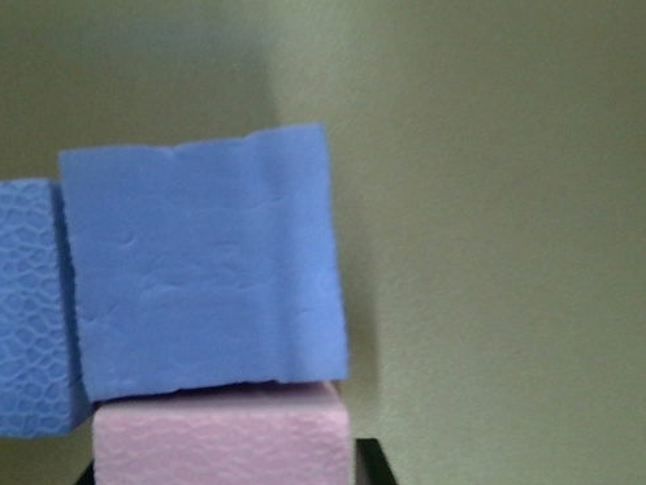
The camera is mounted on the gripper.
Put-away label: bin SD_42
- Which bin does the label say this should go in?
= The label says it should go in bin SD_42.
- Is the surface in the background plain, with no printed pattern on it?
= Yes, it's plain.
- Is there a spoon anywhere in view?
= No, there isn't.
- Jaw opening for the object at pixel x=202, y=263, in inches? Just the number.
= 2.4
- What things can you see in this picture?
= There are two blue foam-like blocks, a pink foam-like block and bits of dark gripper at the bottom edge, over a plain greenish-tan surface.
